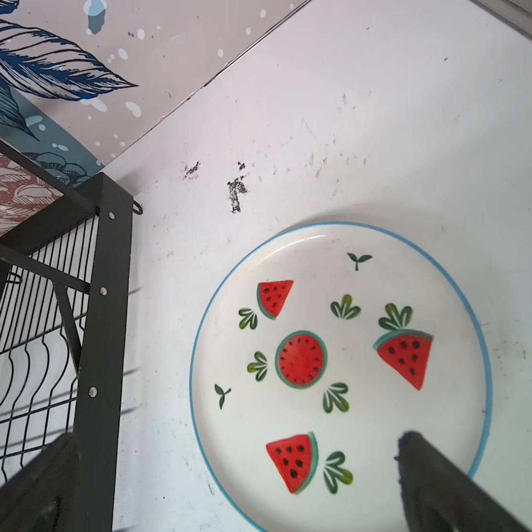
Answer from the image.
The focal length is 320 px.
The lateral move that lines the hand up with the white plate at 353,520 is 7cm to the right.
Straight-line range from the fingertips to the black dish rack at 36,341: 43cm.
For pointing at the white plate at 353,520, the required shift in the wrist image is down.
Looking down the gripper's axis, the fingertips are behind the white plate at 353,520 by 4cm.
